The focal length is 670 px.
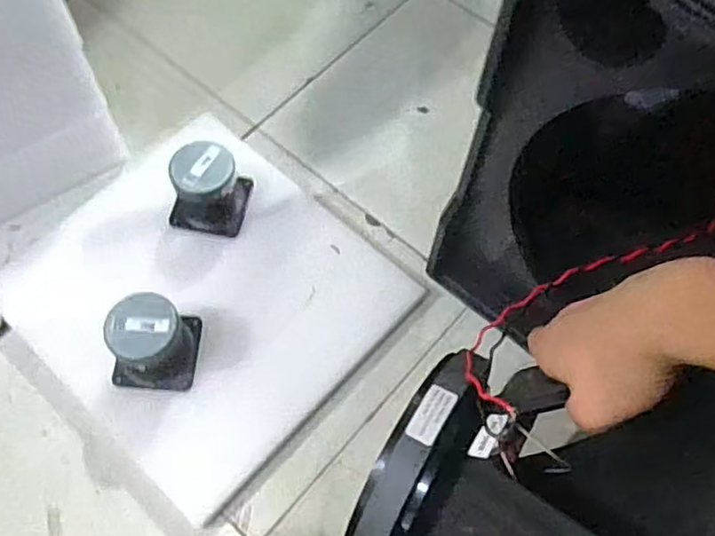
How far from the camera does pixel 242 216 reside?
0.881 metres

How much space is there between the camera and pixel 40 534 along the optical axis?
29.19 inches

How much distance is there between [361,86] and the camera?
107.2 centimetres

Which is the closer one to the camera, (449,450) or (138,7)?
(449,450)

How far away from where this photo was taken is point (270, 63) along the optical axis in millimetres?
1063

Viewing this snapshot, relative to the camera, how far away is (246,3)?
108.1 centimetres

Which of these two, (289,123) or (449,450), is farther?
(289,123)

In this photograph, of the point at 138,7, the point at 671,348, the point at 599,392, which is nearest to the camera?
the point at 671,348

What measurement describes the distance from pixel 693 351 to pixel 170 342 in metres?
0.552

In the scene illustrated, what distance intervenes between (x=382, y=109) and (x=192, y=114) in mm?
295

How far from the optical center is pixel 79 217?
90.2 cm

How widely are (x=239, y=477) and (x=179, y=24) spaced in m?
0.703

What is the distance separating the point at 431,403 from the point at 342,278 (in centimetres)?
43.1

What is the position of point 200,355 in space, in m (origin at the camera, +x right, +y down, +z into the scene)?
(-0.188, 0.105, 0.804)

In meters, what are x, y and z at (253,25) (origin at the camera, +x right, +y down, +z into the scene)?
(-0.166, -0.389, 1.077)

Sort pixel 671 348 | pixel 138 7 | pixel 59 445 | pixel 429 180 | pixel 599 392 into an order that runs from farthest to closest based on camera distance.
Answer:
pixel 138 7, pixel 429 180, pixel 59 445, pixel 599 392, pixel 671 348

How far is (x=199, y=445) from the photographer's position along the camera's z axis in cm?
77.1

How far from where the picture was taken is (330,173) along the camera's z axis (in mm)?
953

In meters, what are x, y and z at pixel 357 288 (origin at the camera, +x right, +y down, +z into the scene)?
(0.000, 0.026, 0.846)

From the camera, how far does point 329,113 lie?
1.061m

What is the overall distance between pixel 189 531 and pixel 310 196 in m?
0.440

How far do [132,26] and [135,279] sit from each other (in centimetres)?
44.2

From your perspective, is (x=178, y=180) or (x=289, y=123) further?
(x=289, y=123)
